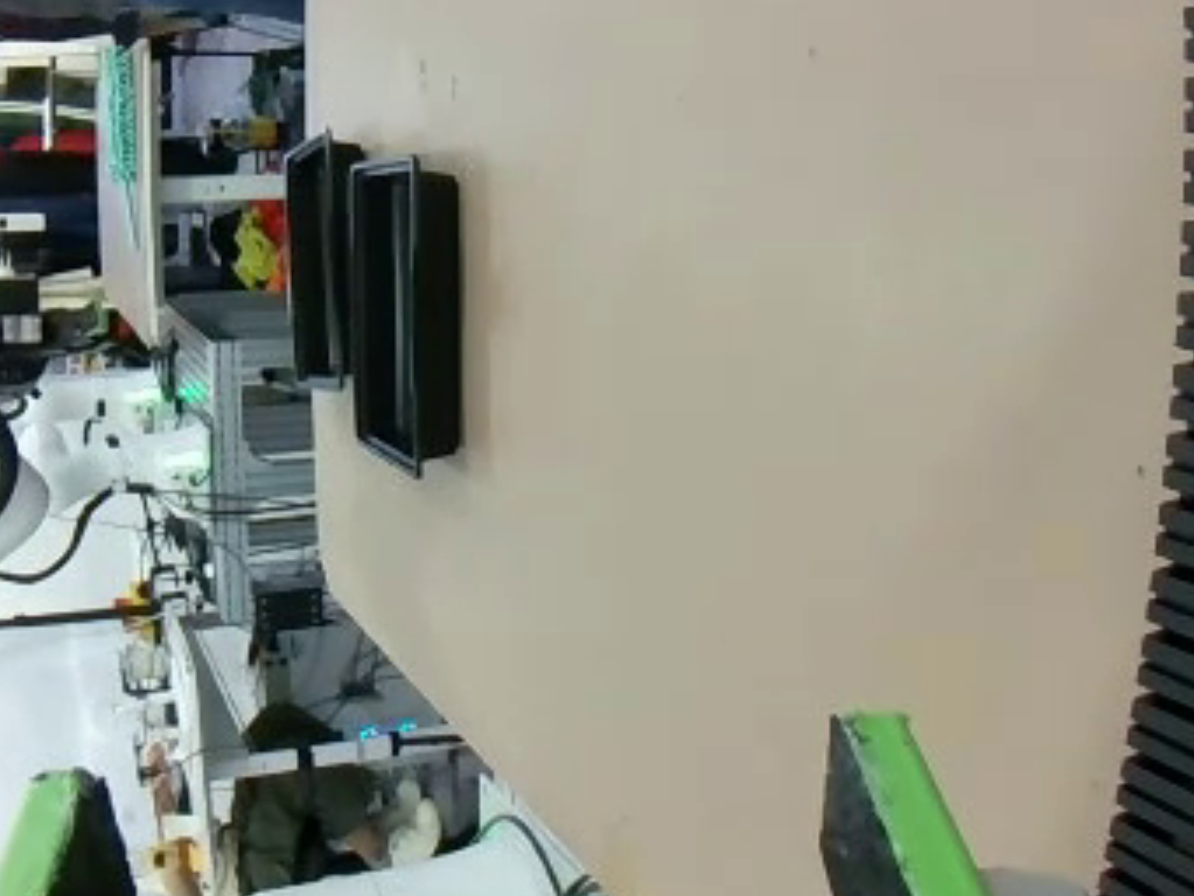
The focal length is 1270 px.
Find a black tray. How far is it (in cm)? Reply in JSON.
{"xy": [400, 201], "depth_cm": 74.2}
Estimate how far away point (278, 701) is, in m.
3.132
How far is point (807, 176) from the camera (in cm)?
41.9
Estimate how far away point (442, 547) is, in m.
0.794
